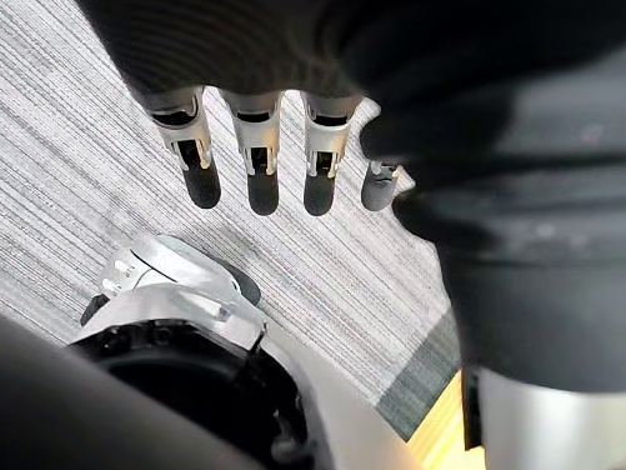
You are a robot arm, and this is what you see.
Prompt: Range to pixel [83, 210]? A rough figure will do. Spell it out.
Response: five hundred forty-five millimetres

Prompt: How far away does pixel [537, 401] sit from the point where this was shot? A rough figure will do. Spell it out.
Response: fifty-seven millimetres

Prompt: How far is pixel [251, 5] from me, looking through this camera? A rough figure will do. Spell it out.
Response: sixty-eight millimetres

